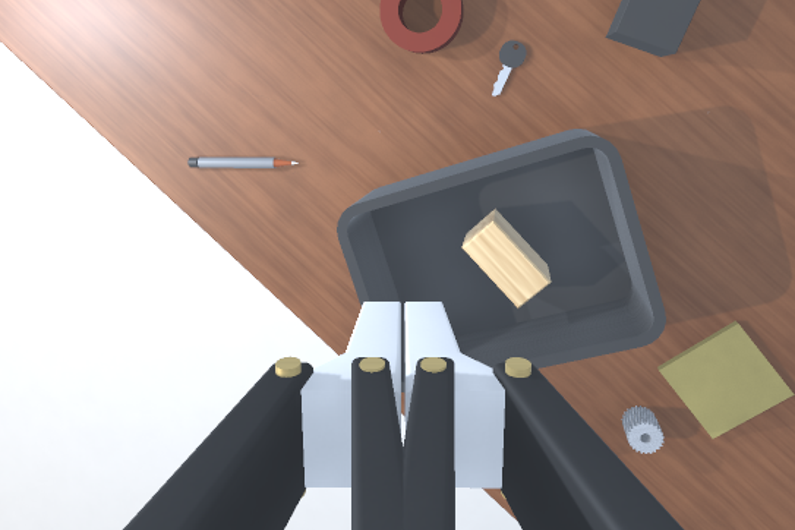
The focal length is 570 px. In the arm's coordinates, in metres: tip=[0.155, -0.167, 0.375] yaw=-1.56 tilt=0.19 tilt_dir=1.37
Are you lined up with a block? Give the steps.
Block: pixel (507, 258)
Spot straight below the gripper: (476, 171)
Offset right in the image ≈ 0.024 m
Offset up in the image ≈ -0.054 m
Image right, in the arm's axes = (cos(yaw), sin(yaw)) = (cos(-1.56), sin(-1.56)) = (0.011, -1.000)
Image up, in the arm's axes = (-sin(yaw), cos(yaw)) = (1.000, 0.011)
Move = offset right × image right + offset up × image up = 0.024 × (0.011, -1.000) + (-0.054) × (1.000, 0.011) = (-0.054, -0.025) m
Target = tip + move = (0.155, -0.167) + (-0.054, -0.025) = (0.101, -0.192) m
Distance to move = √((-0.054)² + (-0.025)²) = 0.060 m
Lined up (within 0.02 m)? 0.060 ≥ 0.02, so no
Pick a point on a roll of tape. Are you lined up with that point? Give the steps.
Roll of tape: pixel (397, 2)
Spot straight below the gripper: (476, 171)
Offset right in the image ≈ -0.059 m
Offset up in the image ≈ 0.123 m
Image right, in the arm's axes = (cos(yaw), sin(yaw)) = (cos(-1.56), sin(-1.56)) = (0.011, -1.000)
Image up, in the arm's axes = (-sin(yaw), cos(yaw)) = (1.000, 0.011)
Move = offset right × image right + offset up × image up = -0.059 × (0.011, -1.000) + 0.123 × (1.000, 0.011) = (0.122, 0.060) m
Target = tip + move = (0.155, -0.167) + (0.122, 0.060) = (0.277, -0.107) m
Distance to move = √(0.122² + 0.060²) = 0.136 m
Lined up (within 0.02 m)? 0.136 ≥ 0.02, so no
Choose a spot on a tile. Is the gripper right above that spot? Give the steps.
Tile: pixel (725, 379)
Spot straight below the gripper: (476, 171)
Offset right in the image ≈ 0.184 m
Offset up in the image ≈ -0.149 m
Image right, in the arm's axes = (cos(yaw), sin(yaw)) = (cos(-1.56), sin(-1.56)) = (0.011, -1.000)
Image up, in the arm's axes = (-sin(yaw), cos(yaw)) = (1.000, 0.011)
Move = offset right × image right + offset up × image up = 0.184 × (0.011, -1.000) + (-0.149) × (1.000, 0.011) = (-0.147, -0.186) m
Target = tip + move = (0.155, -0.167) + (-0.147, -0.186) = (0.008, -0.353) m
Distance to move = √((-0.147)² + (-0.186)²) = 0.237 m
Lined up (within 0.02 m)? 0.237 ≥ 0.02, so no
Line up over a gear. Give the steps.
Gear: pixel (642, 429)
Spot straight below the gripper: (476, 171)
Offset right in the image ≈ 0.125 m
Offset up in the image ≈ -0.185 m
Image right, in the arm's axes = (cos(yaw), sin(yaw)) = (cos(-1.56), sin(-1.56)) = (0.011, -1.000)
Image up, in the arm's axes = (-sin(yaw), cos(yaw)) = (1.000, 0.011)
Move = offset right × image right + offset up × image up = 0.125 × (0.011, -1.000) + (-0.185) × (1.000, 0.011) = (-0.184, -0.127) m
Target = tip + move = (0.155, -0.167) + (-0.184, -0.127) = (-0.029, -0.294) m
Distance to move = √((-0.184)² + (-0.127)²) = 0.224 m
Lined up already (within 0.02 m)? 0.224 ≥ 0.02, so no
